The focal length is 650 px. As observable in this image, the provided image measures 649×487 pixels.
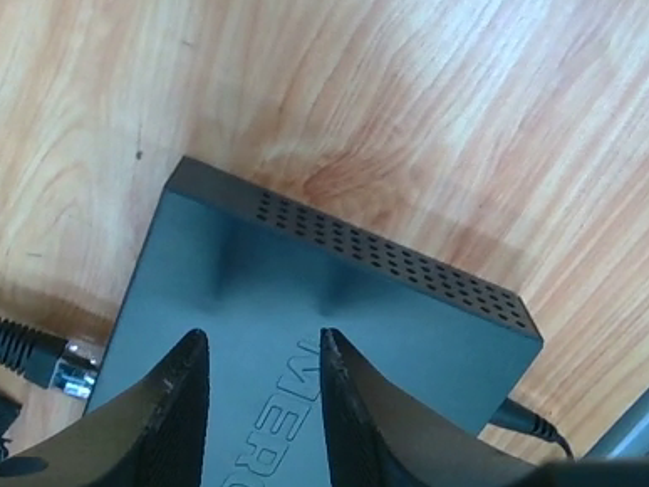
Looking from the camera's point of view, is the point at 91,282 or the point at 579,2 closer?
the point at 579,2

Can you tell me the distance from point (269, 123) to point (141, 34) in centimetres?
3.7

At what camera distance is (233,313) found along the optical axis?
15.7cm

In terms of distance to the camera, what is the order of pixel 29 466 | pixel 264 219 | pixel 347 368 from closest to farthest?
pixel 29 466 → pixel 347 368 → pixel 264 219

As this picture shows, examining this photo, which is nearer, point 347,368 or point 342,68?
point 347,368

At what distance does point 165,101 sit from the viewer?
162 millimetres

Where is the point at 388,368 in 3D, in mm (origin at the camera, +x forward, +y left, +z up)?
(163, -16, -31)

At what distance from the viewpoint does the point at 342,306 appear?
6.17 inches

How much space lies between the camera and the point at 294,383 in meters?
0.165

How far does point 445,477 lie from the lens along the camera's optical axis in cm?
7.1

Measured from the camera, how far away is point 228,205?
5.93 inches

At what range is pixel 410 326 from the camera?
159 mm

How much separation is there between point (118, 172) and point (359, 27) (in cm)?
7.2

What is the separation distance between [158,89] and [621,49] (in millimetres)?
111

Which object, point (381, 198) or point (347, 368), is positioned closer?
point (347, 368)

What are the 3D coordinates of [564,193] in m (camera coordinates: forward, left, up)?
(0.172, -0.061, 0.013)

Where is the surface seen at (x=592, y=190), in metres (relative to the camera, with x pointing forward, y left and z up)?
(0.172, -0.068, 0.013)

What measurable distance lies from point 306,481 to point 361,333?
50 millimetres

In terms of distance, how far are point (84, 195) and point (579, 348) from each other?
0.145 m

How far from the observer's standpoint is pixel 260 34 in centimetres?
15.6

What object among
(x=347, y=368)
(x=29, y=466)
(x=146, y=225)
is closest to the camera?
(x=29, y=466)

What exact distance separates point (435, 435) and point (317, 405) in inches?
3.22

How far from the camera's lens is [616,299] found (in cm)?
18.5
